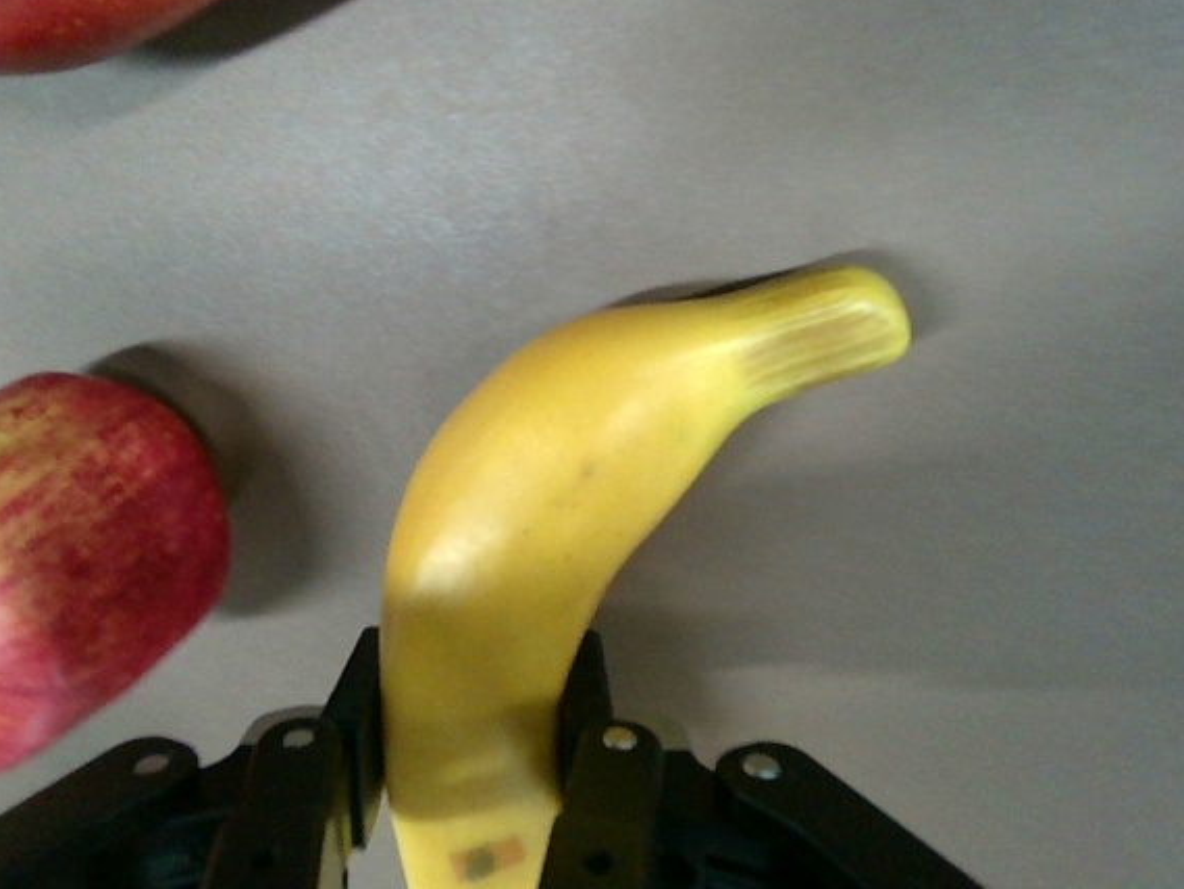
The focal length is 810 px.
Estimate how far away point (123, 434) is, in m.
0.157
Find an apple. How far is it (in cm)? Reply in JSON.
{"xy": [44, 534], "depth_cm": 13.8}
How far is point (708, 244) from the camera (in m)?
0.138
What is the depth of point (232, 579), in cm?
19.8
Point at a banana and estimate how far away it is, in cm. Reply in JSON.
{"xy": [589, 432], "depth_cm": 12.0}
